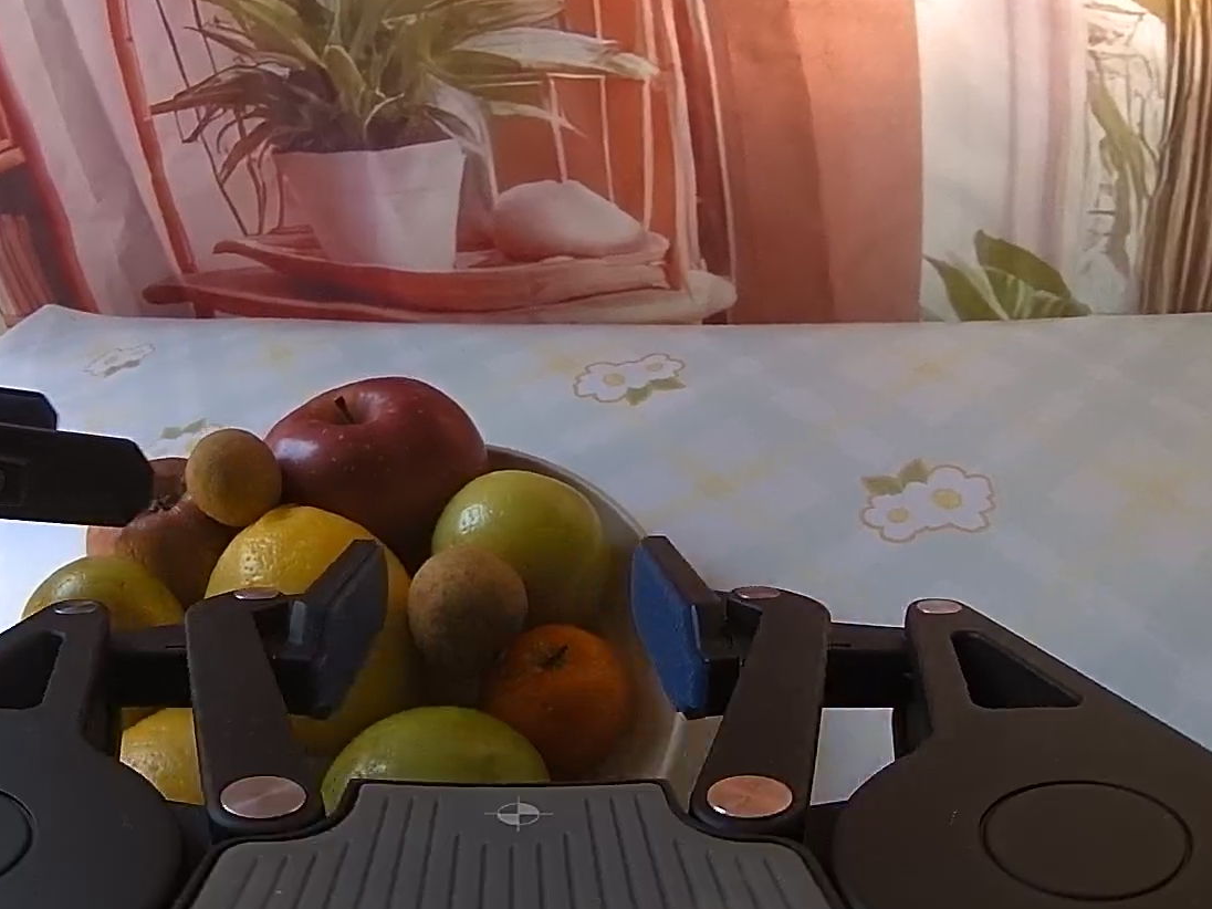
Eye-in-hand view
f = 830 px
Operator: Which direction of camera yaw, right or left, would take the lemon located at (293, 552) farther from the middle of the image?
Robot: Right
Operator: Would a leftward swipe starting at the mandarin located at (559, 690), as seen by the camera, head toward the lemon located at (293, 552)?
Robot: Yes
